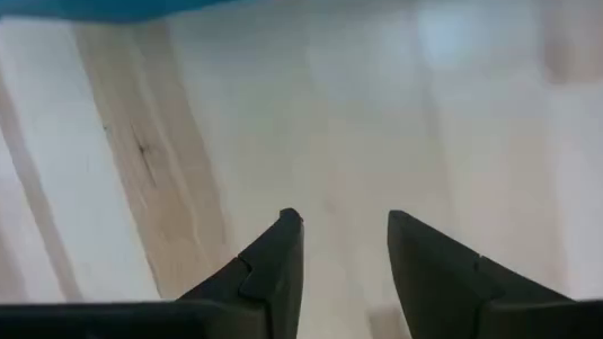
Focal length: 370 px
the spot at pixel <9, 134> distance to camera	156 millimeters.
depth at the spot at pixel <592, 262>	152 millimeters.
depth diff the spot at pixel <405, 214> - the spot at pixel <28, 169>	-57 millimeters.
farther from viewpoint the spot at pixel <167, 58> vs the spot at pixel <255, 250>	The spot at pixel <167, 58>.
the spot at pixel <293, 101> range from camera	146 millimeters.
